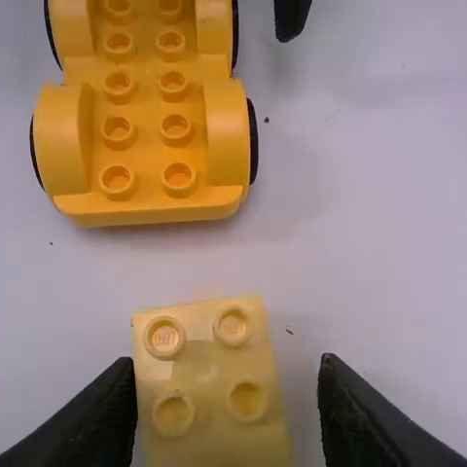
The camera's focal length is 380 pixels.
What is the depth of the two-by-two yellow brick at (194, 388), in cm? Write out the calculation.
Real span ≈ 3.2 cm
Edges: (138, 394), (277, 380)
Apparent span = √((277 - 138)² + (394 - 380)²) = 140 px
Distance from the camera = focal length · real span / apparent span = 380 · 3.2 / 140 = 8.7 cm
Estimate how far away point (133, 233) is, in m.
0.121
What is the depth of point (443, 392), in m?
0.109
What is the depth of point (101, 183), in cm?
10.0
